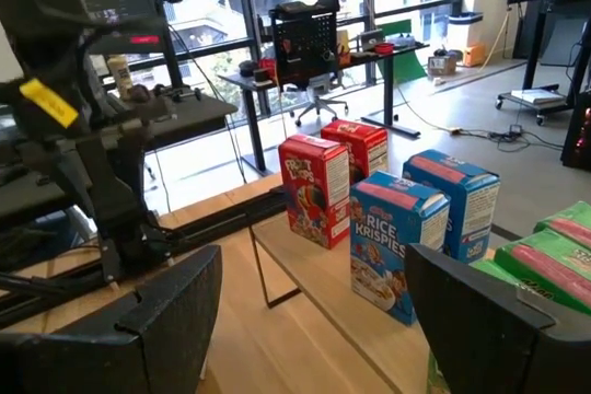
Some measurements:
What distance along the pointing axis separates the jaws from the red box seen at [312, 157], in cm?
28.1

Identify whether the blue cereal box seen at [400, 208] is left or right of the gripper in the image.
right

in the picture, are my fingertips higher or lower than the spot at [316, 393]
Higher.

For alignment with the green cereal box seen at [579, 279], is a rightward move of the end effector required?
Yes.

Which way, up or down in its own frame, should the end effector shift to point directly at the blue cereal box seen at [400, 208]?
down

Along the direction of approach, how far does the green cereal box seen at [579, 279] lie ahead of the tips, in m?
0.064

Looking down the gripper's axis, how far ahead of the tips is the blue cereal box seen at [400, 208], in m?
0.160

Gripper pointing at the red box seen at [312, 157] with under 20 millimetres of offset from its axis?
No.

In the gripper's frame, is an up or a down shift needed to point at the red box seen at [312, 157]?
down

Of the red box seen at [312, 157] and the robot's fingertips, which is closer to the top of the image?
The red box seen at [312, 157].

